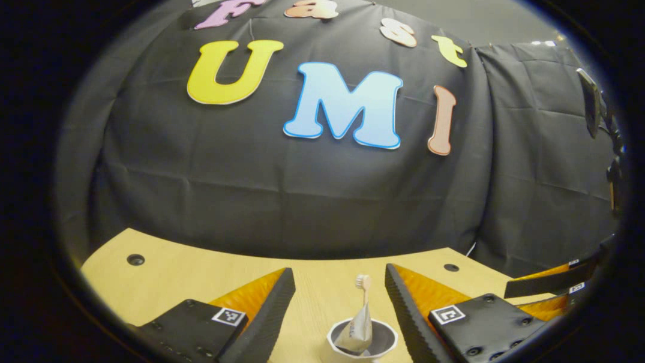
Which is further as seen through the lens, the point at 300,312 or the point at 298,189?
the point at 298,189

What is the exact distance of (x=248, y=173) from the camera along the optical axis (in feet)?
2.02

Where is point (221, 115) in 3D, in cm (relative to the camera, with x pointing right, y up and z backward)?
(-36.2, 26.1, -57.4)

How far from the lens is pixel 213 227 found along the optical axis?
0.61 m

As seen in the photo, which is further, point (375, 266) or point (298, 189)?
point (298, 189)

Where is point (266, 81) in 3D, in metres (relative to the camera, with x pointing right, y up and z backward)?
(-0.208, 0.403, -0.585)

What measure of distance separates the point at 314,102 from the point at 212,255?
25.50 inches

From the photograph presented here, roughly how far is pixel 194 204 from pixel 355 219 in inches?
23.95

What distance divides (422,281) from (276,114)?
2.113 ft

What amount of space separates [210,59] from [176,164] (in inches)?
19.21

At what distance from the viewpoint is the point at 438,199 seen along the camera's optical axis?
72.8cm

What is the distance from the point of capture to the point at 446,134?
69.5 centimetres

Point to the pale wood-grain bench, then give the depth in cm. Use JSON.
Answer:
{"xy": [196, 273], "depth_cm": 34.9}

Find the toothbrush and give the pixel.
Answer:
(365, 296)

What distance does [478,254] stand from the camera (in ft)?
2.42

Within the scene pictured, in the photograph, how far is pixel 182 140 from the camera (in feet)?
1.82

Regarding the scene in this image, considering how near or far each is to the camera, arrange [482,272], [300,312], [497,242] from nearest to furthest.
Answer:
[300,312], [482,272], [497,242]

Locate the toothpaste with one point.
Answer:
(357, 334)

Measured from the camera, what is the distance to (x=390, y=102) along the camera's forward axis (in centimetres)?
64.9

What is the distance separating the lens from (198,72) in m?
0.52
